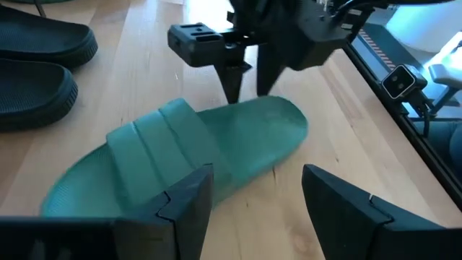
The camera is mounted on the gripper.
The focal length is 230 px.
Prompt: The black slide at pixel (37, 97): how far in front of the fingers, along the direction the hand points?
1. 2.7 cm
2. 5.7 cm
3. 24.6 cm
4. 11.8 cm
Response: 4

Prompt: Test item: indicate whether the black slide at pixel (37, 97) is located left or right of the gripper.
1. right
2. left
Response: 2

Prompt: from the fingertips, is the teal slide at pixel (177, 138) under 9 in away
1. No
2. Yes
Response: 2

